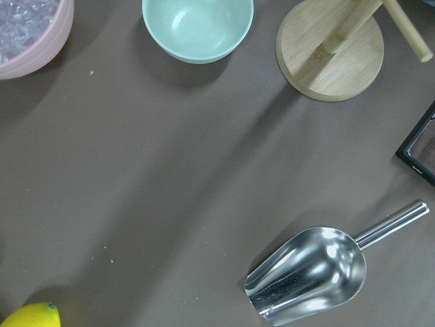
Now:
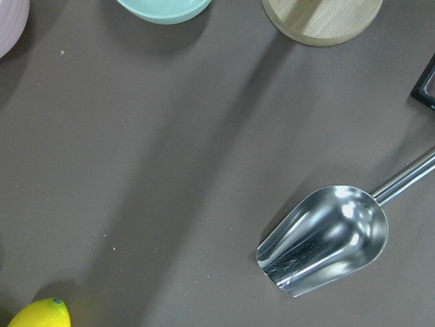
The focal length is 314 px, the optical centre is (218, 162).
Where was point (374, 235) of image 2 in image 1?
[353, 276]
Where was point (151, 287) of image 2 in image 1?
[141, 302]
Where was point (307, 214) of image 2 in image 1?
[295, 250]
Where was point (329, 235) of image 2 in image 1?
[312, 271]
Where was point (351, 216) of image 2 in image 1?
[334, 256]
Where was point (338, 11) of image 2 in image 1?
[341, 73]
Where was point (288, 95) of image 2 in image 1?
[290, 139]
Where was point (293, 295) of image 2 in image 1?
[274, 324]
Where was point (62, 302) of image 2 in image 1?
[55, 308]
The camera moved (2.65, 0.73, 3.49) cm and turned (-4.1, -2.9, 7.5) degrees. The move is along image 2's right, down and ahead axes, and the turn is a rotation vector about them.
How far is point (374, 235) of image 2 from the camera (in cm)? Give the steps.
Same point in image 1: (353, 276)
Lens distortion: small
With the camera's turn undone = (353, 276) rotated by (4.1, 2.9, -7.5) degrees = (382, 234)
Shift in x = 382 - 374 = 8 px, too small to triangulate
Estimated depth: about 33.8 cm
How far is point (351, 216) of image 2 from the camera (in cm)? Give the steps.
Same point in image 1: (334, 256)
Lens distortion: small
With the camera's turn undone = (334, 256) rotated by (4.1, 2.9, -7.5) degrees = (360, 217)
Shift in x = 360 - 351 = 9 px, too small to triangulate
Estimated depth: about 34.8 cm
